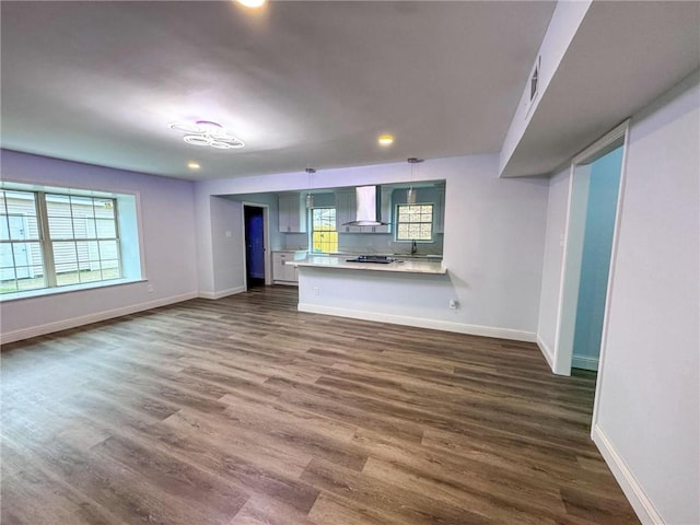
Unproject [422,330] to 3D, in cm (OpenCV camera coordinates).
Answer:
(102, 96, 400)

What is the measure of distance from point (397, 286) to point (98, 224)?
16.2 ft

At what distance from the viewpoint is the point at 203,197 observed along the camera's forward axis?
566 cm

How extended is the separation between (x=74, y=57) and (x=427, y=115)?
2.32m

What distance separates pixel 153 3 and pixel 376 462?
8.49 ft

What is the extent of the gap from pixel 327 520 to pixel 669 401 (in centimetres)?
167

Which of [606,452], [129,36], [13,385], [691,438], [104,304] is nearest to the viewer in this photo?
[691,438]

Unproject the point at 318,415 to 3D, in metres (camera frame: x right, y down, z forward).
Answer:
(-0.24, 1.17, 2.19)

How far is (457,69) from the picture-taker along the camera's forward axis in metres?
1.68

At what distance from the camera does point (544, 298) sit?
3.38 metres

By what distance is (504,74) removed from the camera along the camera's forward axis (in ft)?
5.69

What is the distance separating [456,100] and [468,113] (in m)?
0.30

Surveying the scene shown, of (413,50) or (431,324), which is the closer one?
(413,50)

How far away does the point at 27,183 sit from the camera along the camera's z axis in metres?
3.58

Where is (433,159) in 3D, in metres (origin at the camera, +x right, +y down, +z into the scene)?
(1.13, -1.40, 3.85)

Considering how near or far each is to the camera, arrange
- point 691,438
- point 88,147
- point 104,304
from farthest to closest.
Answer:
point 104,304 → point 88,147 → point 691,438

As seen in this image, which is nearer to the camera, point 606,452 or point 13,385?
point 606,452

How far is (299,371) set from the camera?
286 centimetres

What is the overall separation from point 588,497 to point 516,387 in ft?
3.58

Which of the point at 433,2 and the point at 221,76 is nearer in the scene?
the point at 433,2

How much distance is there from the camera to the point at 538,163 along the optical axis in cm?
283

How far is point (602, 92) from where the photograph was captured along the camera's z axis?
4.54ft

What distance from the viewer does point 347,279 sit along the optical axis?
15.0 feet
